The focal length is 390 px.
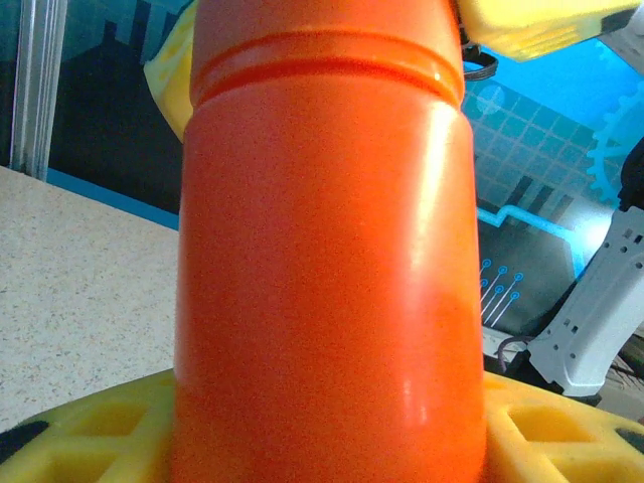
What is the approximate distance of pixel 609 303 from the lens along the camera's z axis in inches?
14.25

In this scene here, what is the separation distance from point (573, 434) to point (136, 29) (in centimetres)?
68.9

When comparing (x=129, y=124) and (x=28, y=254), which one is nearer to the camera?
(x=28, y=254)

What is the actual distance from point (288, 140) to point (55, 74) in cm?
71.4

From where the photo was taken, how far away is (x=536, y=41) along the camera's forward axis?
0.278 ft

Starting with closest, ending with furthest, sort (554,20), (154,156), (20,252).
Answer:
1. (554,20)
2. (20,252)
3. (154,156)

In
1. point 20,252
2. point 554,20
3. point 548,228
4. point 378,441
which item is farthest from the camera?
point 548,228

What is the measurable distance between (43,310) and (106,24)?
42.2cm

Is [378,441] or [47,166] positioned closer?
[378,441]

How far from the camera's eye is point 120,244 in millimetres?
553

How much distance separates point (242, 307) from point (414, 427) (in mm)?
27

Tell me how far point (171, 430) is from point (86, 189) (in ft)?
2.359

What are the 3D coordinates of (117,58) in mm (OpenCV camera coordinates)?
(-310, -276, 588)

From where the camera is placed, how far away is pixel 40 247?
19.04 inches

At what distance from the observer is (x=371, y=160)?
0.165ft

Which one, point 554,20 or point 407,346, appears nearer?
point 407,346

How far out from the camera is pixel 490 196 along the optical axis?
67.7 centimetres

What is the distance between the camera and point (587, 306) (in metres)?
0.380

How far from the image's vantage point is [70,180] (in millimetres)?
664

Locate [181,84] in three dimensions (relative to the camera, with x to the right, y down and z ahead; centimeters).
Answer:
(-3.8, -4.3, 10.6)

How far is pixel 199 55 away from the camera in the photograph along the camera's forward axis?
0.059m

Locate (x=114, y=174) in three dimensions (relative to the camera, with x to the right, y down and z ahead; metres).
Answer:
(-0.357, -0.114, 0.669)

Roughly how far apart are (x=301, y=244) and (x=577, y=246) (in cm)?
82.4
